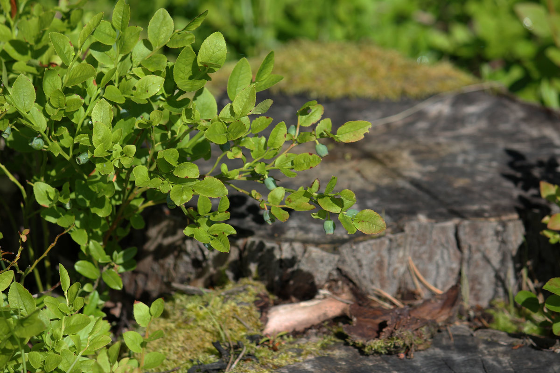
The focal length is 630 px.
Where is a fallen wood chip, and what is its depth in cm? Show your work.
Position in the image: (303, 314)
Edges: (265, 325), (347, 304)
Span in the image = sqrt((347 - 265)**2 + (325 - 304)**2) = 85 px
True span ~ 5.9 cm
Depth = focal length * true span / span in the image = 630 * 5.9 / 85 = 43.7 cm
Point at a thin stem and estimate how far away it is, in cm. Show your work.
Position in the image: (50, 248)
Edges: (30, 270), (72, 224)
Span in the image = sqrt((72 - 30)**2 + (270 - 224)**2) = 62 px
True span ~ 3.4 cm
Depth = focal length * true span / span in the image = 630 * 3.4 / 62 = 34.5 cm
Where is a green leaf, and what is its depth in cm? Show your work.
Position in the image: (187, 72)
Edges: (183, 48), (191, 91)
Span in the image = sqrt((191 - 183)**2 + (91 - 48)**2) = 44 px
True span ~ 2.3 cm
Depth = focal length * true span / span in the image = 630 * 2.3 / 44 = 32.9 cm
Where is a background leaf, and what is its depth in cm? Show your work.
Position in the image: (160, 28)
Edges: (156, 48), (164, 9)
Span in the image = sqrt((164 - 156)**2 + (48 - 9)**2) = 40 px
True span ~ 2.1 cm
Depth = focal length * true span / span in the image = 630 * 2.1 / 40 = 33.1 cm
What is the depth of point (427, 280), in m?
0.48
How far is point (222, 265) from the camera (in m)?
0.46
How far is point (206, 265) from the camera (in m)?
0.46
